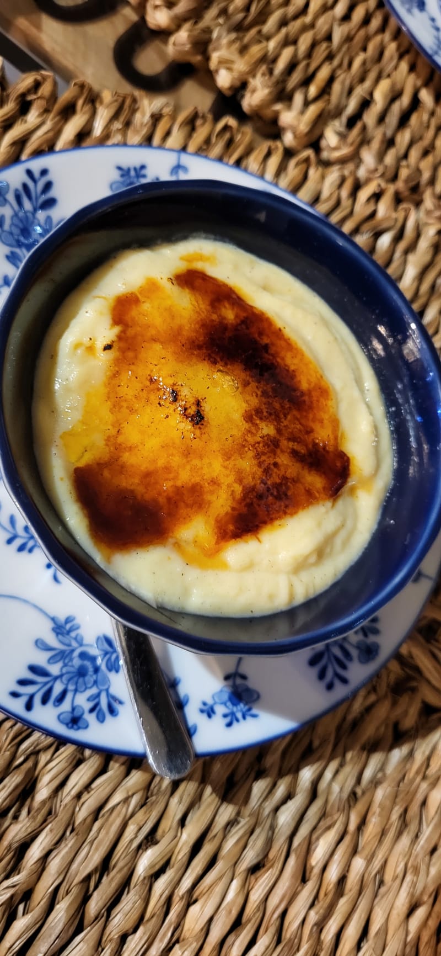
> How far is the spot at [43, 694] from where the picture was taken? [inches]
Approx. 9.3 in.
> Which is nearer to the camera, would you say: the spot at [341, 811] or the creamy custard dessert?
The creamy custard dessert.
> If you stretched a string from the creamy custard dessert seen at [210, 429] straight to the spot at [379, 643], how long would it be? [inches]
Approx. 3.4 in.
